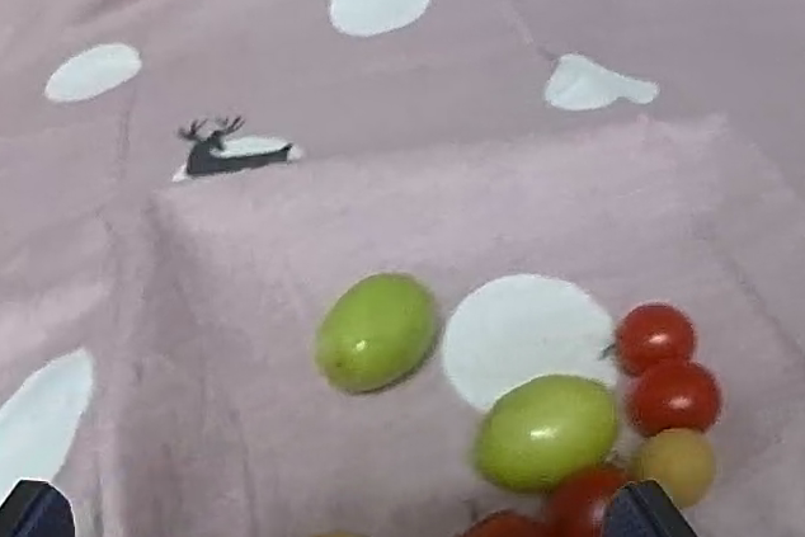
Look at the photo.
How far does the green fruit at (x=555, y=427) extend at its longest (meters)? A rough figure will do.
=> Best guess, 0.05 m.
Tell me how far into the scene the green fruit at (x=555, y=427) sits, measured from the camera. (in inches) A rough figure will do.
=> Close to 9 in.
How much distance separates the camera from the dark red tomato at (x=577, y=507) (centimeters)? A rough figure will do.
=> 21 cm.
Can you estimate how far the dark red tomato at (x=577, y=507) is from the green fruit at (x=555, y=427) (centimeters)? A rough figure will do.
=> Around 3 cm, point to point.
